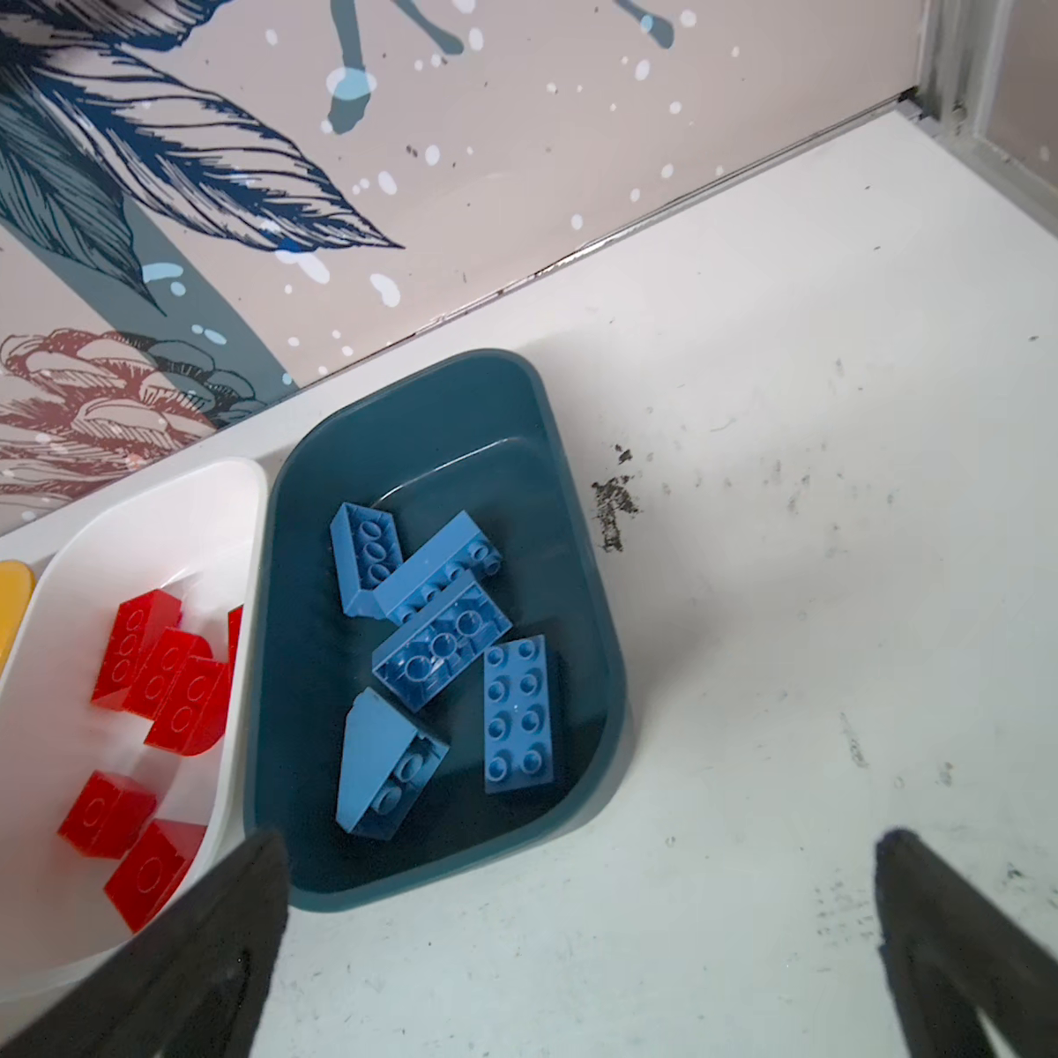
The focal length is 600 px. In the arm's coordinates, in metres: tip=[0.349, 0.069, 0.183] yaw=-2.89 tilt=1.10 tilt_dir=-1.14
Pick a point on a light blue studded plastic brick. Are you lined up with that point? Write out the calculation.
Light blue studded plastic brick: pixel (457, 626)
Where the gripper would land if it went straight down: (725, 914)
Error right in the image: about -0.111 m
Error up in the image: about 0.115 m
Image right, in the arm's axes = (cos(yaw), sin(yaw)) = (cos(-2.89), sin(-2.89)) = (-0.969, -0.249)
Image up, in the arm's axes = (-sin(yaw), cos(yaw)) = (0.249, -0.969)
Move = error right * image right + error up * image up = -0.111 * (-0.969, -0.249) + 0.115 * (0.249, -0.969) = (0.136, -0.084) m
Goal = tip + move = (0.349, 0.069) + (0.136, -0.084) = (0.485, -0.015) m
Distance to move = sqrt(0.136^2 + (-0.084)^2) = 0.160 m
Lined up (within 0.02 m)? 0.160 >= 0.02, so no
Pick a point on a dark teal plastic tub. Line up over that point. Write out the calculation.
Dark teal plastic tub: pixel (445, 446)
Where the gripper would land if it went straight down: (725, 914)
Error right in the image: about -0.136 m
Error up in the image: about 0.237 m
Image right, in the arm's axes = (cos(yaw), sin(yaw)) = (cos(-2.89), sin(-2.89)) = (-0.969, -0.249)
Image up, in the arm's axes = (-sin(yaw), cos(yaw)) = (0.249, -0.969)
Move = error right * image right + error up * image up = -0.136 * (-0.969, -0.249) + 0.237 * (0.249, -0.969) = (0.191, -0.196) m
Goal = tip + move = (0.349, 0.069) + (0.191, -0.196) = (0.540, -0.127) m
Distance to move = sqrt(0.191^2 + (-0.196)^2) = 0.274 m
Lined up already (within 0.02 m)? 0.274 >= 0.02, so no
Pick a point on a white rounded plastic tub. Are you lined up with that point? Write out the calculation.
White rounded plastic tub: pixel (16, 920)
Where the gripper would land if it went straight down: (725, 914)
Error right in the image: about -0.335 m
Error up in the image: about 0.005 m
Image right, in the arm's axes = (cos(yaw), sin(yaw)) = (cos(-2.89), sin(-2.89)) = (-0.969, -0.249)
Image up, in the arm's axes = (-sin(yaw), cos(yaw)) = (0.249, -0.969)
Move = error right * image right + error up * image up = -0.335 * (-0.969, -0.249) + 0.005 * (0.249, -0.969) = (0.326, 0.079) m
Goal = tip + move = (0.349, 0.069) + (0.326, 0.079) = (0.675, 0.148) m
Distance to move = sqrt(0.326^2 + 0.079^2) = 0.335 m
Lined up (within 0.02 m)? 0.335 >= 0.02, so no
